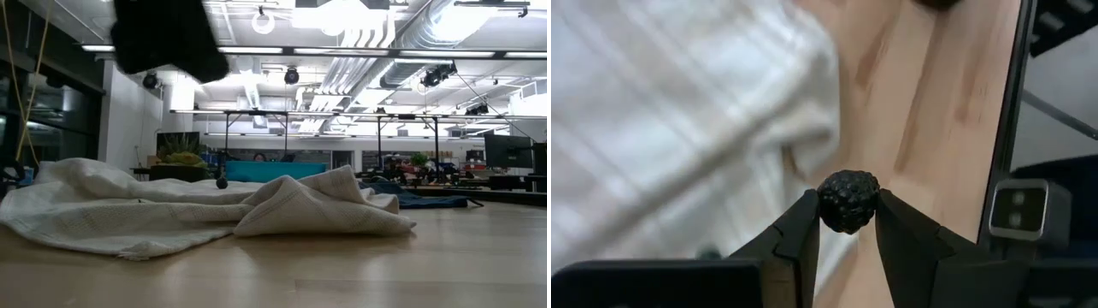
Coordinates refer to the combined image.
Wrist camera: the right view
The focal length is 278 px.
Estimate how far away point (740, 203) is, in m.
0.185
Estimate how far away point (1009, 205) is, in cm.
22.7
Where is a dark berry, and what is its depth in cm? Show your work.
Location: (848, 200)
Opposite edges: (845, 232), (850, 170)
Apparent size = √((850 − 845)² + (232 − 170)²) = 62 px
Real size ≈ 2.3 cm
Depth = focal length × real size ÷ apparent size = 278 × 2.3 ÷ 62 = 10.3 cm
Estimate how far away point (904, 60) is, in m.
0.256
